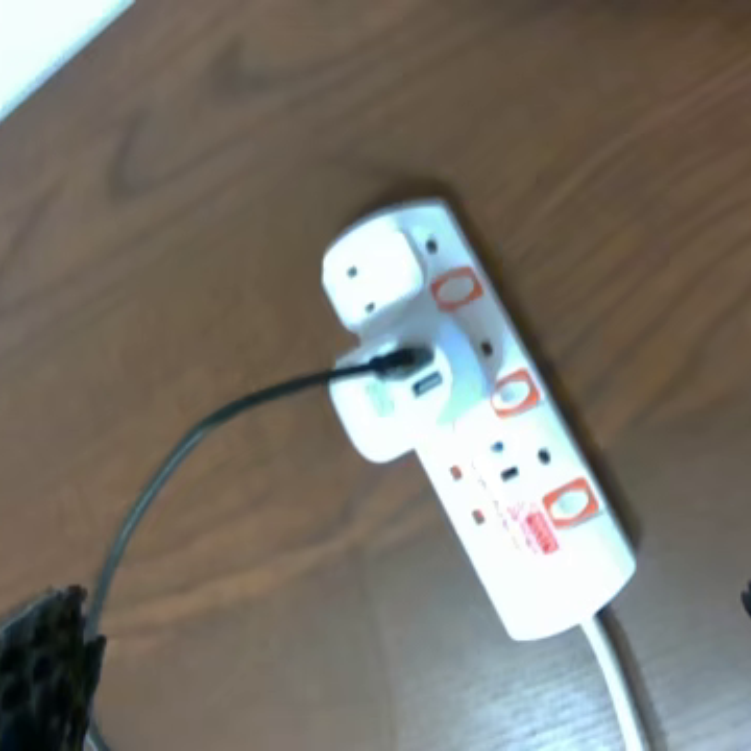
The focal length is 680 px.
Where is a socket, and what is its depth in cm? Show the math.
Position in the image: (409, 291)
Edge pixels: (349, 229), (565, 629)
Size in the image = √((565 - 349)² + (629 - 229)²) = 455 px
Physical size ≈ 20.8 cm
Depth = focal length · physical size / size in the image = 680 · 20.8 / 455 = 31.1 cm
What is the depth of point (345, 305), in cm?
32.5
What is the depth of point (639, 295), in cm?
30.9
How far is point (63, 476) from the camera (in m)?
0.43
